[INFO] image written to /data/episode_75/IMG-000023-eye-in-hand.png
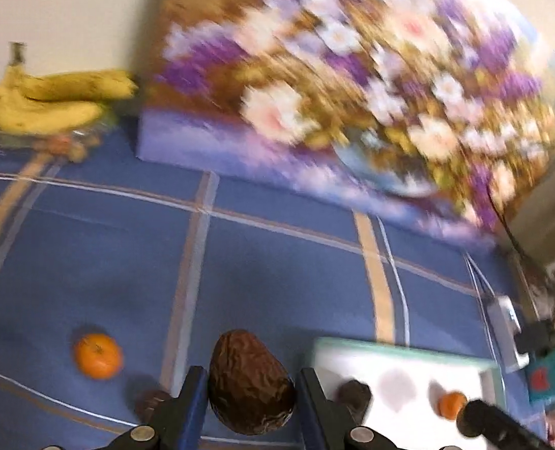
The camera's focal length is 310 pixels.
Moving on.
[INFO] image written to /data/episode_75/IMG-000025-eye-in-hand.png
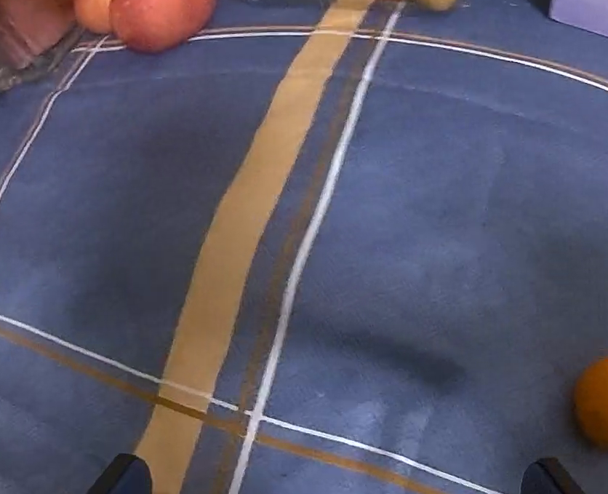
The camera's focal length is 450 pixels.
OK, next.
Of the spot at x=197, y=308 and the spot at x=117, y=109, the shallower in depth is the spot at x=197, y=308.
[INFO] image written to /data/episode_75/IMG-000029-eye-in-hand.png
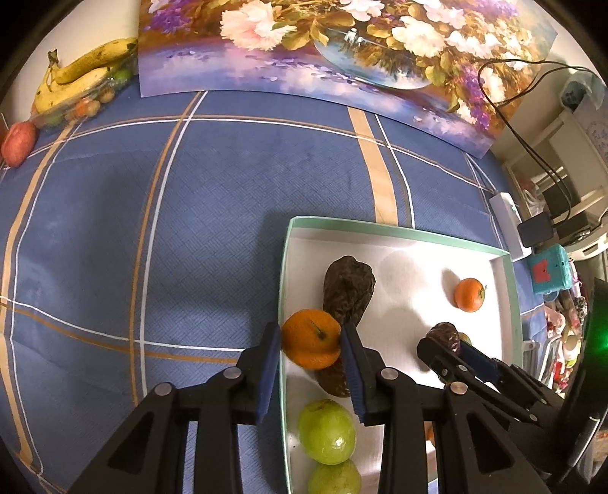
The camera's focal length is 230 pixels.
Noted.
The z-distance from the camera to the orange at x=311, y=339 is 117 millimeters.
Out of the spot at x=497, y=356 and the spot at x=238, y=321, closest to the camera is the spot at x=238, y=321.
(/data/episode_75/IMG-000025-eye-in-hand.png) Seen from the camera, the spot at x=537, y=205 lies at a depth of 178 millimeters.
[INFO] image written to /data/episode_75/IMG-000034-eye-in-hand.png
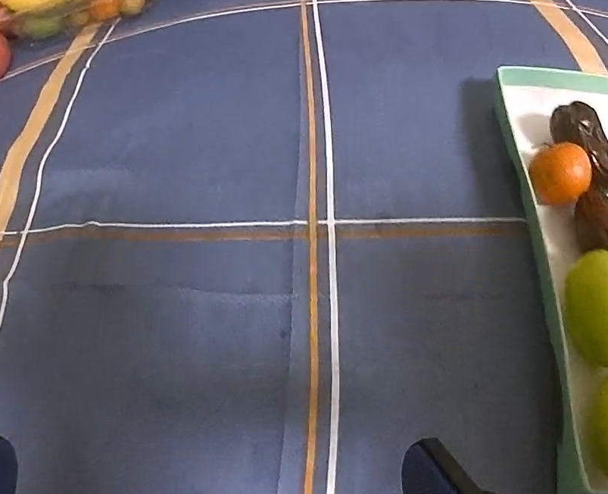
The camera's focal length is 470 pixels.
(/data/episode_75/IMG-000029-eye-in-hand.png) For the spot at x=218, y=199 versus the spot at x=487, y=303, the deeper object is the spot at x=487, y=303.
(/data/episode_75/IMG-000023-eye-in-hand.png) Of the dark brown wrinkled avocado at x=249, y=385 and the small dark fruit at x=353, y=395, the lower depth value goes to the dark brown wrinkled avocado.
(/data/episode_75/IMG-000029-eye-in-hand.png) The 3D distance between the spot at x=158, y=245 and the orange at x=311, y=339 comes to 134 millimeters.
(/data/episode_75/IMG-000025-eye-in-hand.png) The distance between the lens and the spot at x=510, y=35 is 236 millimeters.
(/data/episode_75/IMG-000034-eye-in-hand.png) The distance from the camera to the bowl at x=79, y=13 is 403 millimeters.
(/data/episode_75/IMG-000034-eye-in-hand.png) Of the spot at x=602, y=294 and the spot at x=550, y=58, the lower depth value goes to the spot at x=602, y=294.
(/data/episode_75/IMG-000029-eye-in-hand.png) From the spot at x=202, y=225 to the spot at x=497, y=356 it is 355 millimeters.
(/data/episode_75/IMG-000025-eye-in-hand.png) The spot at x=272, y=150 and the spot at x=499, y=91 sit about 123 millimeters from each other.
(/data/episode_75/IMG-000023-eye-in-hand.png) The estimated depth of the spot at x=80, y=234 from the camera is 257 millimeters.
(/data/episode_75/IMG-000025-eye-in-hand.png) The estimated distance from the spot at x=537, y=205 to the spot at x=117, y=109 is 252 millimeters.
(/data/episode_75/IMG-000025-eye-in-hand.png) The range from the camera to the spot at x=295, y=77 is 241 millimeters.
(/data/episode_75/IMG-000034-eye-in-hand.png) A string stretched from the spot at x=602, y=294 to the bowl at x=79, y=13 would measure 498 millimeters.
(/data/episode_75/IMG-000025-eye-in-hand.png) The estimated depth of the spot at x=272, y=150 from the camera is 217 millimeters.
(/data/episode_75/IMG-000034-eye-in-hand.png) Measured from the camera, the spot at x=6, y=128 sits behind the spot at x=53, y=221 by 70 millimeters.
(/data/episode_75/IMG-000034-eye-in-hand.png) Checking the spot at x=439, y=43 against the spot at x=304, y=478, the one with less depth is the spot at x=304, y=478.
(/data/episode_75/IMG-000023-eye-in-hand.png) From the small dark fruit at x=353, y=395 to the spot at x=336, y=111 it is 296 millimeters.
